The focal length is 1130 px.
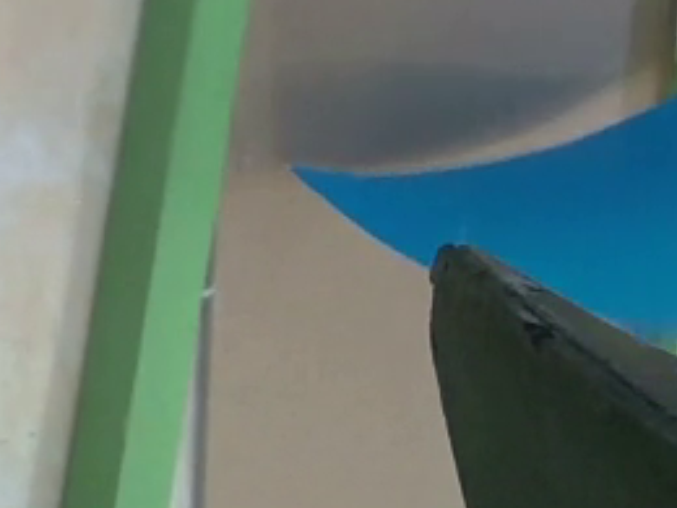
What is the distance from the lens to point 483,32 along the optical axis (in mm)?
425

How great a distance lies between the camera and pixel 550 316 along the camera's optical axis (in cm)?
12.3

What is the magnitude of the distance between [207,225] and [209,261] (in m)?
0.025

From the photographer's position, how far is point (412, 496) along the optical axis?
0.429m

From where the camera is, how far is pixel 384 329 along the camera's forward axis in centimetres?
40.0

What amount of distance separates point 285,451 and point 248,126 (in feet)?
0.349

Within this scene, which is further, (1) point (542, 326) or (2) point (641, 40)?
(2) point (641, 40)

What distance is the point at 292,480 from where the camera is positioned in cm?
37.5

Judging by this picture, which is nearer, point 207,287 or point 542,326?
point 542,326

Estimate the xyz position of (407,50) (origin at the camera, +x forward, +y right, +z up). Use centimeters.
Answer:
(39.1, 2.2, 6.9)

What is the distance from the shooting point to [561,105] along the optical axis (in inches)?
18.67

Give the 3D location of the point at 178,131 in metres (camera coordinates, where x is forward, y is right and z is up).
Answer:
(0.296, -0.043, 0.032)

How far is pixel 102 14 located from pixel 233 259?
0.283 feet

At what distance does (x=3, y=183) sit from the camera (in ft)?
0.891

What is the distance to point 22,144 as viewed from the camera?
0.901 feet

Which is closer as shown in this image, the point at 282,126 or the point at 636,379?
the point at 636,379

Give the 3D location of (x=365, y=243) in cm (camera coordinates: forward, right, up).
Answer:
(38.8, 0.7, 0.4)

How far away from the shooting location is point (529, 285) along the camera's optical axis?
0.136 meters

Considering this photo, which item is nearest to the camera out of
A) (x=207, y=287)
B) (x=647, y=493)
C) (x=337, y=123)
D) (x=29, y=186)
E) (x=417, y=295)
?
(x=647, y=493)

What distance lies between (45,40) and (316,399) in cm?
15.7

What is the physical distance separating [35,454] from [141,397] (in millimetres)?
32

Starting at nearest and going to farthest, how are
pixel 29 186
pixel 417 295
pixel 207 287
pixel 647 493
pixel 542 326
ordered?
pixel 647 493 < pixel 542 326 < pixel 29 186 < pixel 207 287 < pixel 417 295

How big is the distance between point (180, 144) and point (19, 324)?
6.4 centimetres
